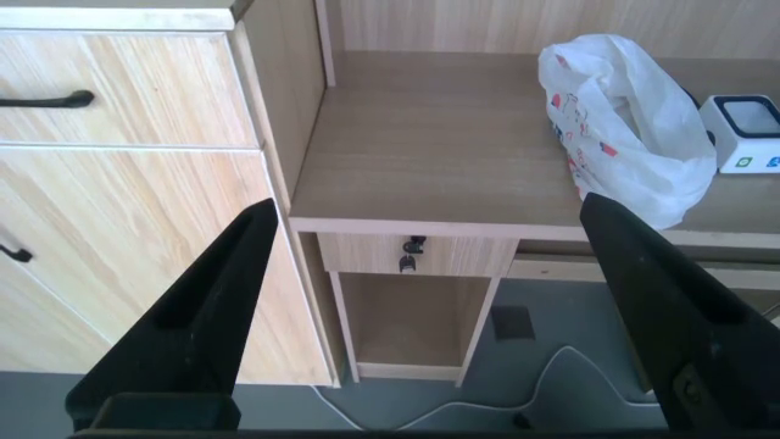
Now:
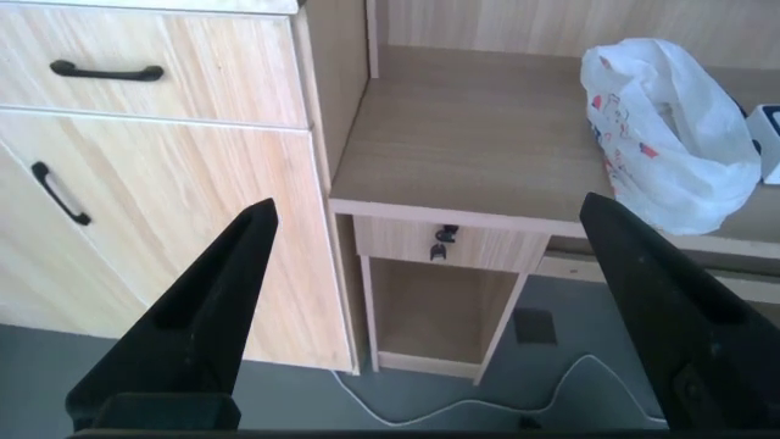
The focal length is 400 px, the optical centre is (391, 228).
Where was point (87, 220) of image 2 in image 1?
[27, 256]
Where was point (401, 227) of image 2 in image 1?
[368, 241]
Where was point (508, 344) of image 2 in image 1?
[487, 343]
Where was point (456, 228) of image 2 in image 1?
[423, 239]
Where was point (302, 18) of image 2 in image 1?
[241, 33]
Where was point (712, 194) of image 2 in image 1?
[672, 190]
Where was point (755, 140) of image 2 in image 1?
[708, 131]
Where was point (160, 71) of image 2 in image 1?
[89, 96]
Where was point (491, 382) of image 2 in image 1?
[473, 382]
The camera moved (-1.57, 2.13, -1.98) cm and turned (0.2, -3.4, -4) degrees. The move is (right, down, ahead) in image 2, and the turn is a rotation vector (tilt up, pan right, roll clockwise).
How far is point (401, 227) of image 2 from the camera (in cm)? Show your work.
Same point in image 1: (368, 241)
Lens distortion: small
With the camera's turn undone = (368, 241) rotated by (-0.2, 3.4, 4) degrees = (391, 242)
Disparity in y = 242 - 227 = 15 px
Pixels from centre = 242 - 228 = 14 px
Depth = (focal length * move down - pixels from centre * move ahead) / disparity = (400 * 2.13 - 14 * (-1.98)) / 15 = (852 - (-27.72)) / 15 = 879.72 / 15 = 58.6 cm
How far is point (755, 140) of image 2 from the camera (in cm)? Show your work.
Same point in image 1: (708, 131)
Lens distortion: small
With the camera's turn undone = (708, 131) rotated by (-0.2, 3.4, 4) degrees = (755, 152)
Disparity in y = 152 - 140 = 12 px
Pixels from centre = 152 - 228 = -76 px
Depth = (focal length * move down - pixels from centre * move ahead) / disparity = (400 * 2.13 - (-76) * (-1.98)) / 12 = (852 - 150.48) / 12 = 701.52 / 12 = 58.5 cm
